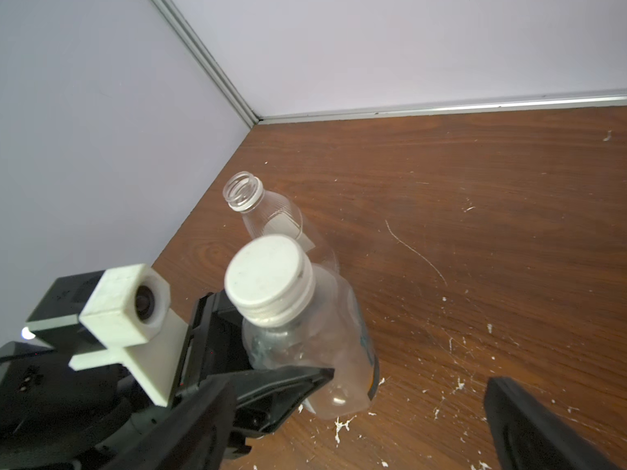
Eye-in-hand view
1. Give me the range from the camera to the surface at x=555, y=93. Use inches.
14.8 inches
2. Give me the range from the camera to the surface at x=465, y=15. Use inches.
14.5 inches
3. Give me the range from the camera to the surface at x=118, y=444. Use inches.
8.1 inches
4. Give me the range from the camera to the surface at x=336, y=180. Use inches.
21.3 inches
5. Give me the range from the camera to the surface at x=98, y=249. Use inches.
25.9 inches
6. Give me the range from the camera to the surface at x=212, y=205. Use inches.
28.1 inches
